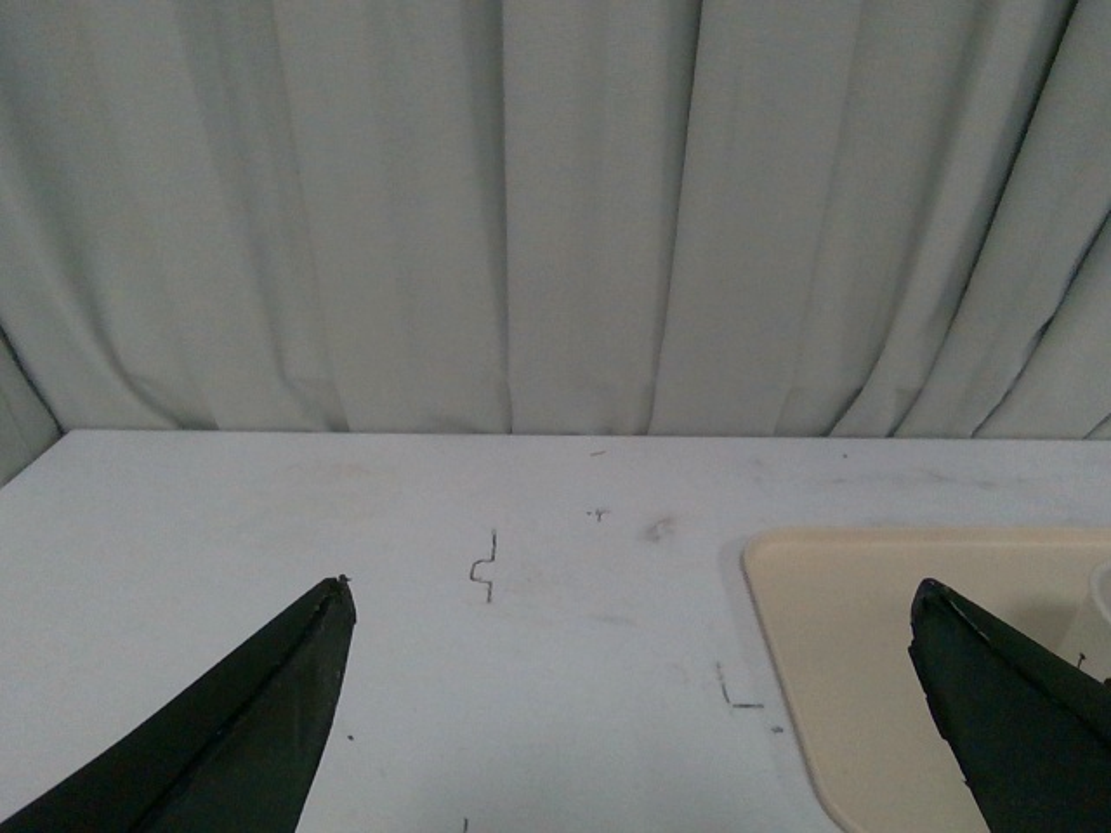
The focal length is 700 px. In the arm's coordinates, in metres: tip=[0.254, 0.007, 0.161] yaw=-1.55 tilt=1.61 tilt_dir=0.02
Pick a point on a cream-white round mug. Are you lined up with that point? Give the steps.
Cream-white round mug: pixel (1085, 646)
Where the gripper would land if it went straight down: below the image
Error right in the image: about 0.255 m
Error up in the image: about 0.165 m
Image right, in the arm's axes = (cos(yaw), sin(yaw)) = (cos(-1.55), sin(-1.55)) = (0.021, -1.000)
Image up, in the arm's axes = (-sin(yaw), cos(yaw)) = (1.000, 0.021)
Move = error right * image right + error up * image up = 0.255 * (0.021, -1.000) + 0.165 * (1.000, 0.021) = (0.170, -0.252) m
New position = tip + move = (0.254, 0.007) + (0.170, -0.252) = (0.424, -0.245) m
Distance to move = sqrt(0.170^2 + (-0.252)^2) = 0.304 m
Lined up (within 0.02 m)? 0.304 >= 0.02, so no
